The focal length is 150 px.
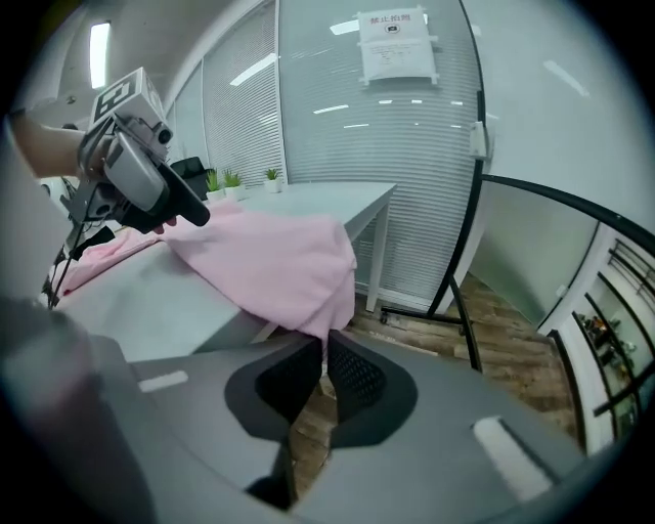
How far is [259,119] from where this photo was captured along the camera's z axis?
80.3 cm

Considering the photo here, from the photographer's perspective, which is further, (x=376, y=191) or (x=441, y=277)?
(x=441, y=277)

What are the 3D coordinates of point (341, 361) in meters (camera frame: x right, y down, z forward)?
(0.008, 0.064, 0.084)

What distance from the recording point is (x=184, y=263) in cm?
13.1

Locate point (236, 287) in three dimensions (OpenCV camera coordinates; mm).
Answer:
(-68, 23, 106)

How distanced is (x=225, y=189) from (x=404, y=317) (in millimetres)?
1118

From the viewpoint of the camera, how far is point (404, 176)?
0.644 metres

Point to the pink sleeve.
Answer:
[274, 264]

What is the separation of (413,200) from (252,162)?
1.143m

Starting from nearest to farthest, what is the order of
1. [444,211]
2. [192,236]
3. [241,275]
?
[241,275] → [192,236] → [444,211]

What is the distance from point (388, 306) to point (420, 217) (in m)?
0.607

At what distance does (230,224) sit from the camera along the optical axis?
0.654 ft

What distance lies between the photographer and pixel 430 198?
2.077 ft

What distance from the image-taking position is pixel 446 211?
62.2 cm

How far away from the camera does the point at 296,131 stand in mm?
762

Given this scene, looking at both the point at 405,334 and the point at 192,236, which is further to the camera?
the point at 405,334

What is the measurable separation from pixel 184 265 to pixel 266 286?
109mm

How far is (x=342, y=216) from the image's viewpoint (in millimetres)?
204
